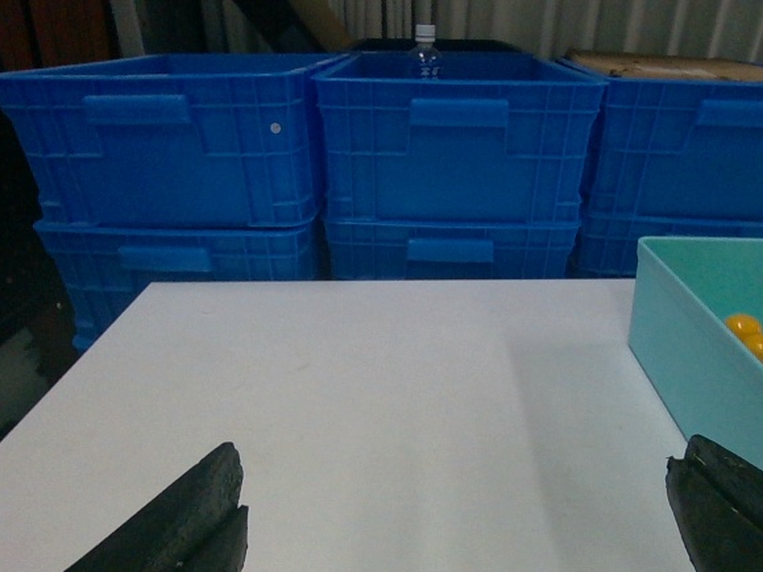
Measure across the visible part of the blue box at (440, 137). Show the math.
Real size: about 29.2 cm
Edge pixels: (326, 137), (588, 137)
Apparent size = 588 - 326 = 262 px
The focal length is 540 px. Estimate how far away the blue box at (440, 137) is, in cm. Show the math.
Distance = focal length * real size / apparent size = 540 * 29.2 / 262 = 60.2 cm
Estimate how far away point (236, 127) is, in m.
0.544
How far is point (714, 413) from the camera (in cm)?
35.0
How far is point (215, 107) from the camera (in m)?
0.536
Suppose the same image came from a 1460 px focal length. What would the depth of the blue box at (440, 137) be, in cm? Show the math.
Distance = focal length * real size / apparent size = 1460 * 29.2 / 262 = 162.7 cm
